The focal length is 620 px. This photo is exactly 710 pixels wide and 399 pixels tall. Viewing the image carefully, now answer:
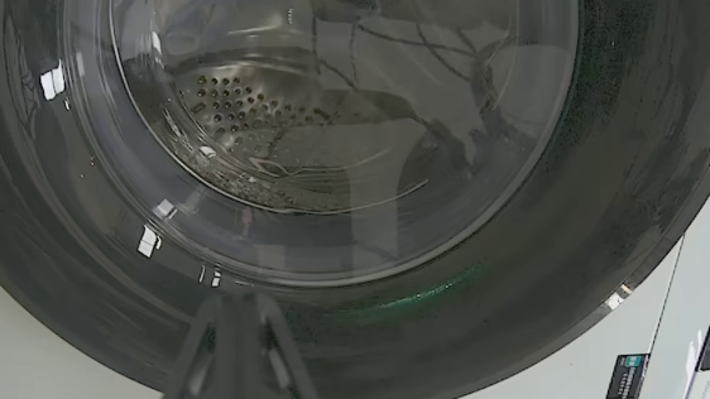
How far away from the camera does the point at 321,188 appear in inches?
15.72

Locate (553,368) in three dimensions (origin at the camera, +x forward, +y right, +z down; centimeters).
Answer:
(43.8, 13.1, 11.4)

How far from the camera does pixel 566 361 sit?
1.425 feet

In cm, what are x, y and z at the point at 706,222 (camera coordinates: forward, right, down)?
(38.7, 20.0, 1.4)

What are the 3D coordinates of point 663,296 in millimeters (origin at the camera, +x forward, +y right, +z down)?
(408, 187, 60)

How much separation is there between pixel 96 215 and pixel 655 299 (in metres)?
0.347

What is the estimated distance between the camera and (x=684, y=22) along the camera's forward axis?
0.310 m

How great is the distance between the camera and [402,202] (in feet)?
1.296

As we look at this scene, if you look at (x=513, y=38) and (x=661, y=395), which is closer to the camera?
(x=513, y=38)

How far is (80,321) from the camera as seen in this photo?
36.6cm

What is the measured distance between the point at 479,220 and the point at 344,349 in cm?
11.4

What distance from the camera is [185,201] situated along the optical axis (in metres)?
0.394

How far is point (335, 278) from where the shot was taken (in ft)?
1.290

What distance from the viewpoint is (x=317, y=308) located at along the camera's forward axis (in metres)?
0.388

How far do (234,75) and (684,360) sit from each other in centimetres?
34.4

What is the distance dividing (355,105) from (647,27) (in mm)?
156

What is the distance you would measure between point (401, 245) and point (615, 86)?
0.149m

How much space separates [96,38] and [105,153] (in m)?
0.070

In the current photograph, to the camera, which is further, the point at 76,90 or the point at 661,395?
the point at 661,395

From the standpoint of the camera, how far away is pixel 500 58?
1.189 ft
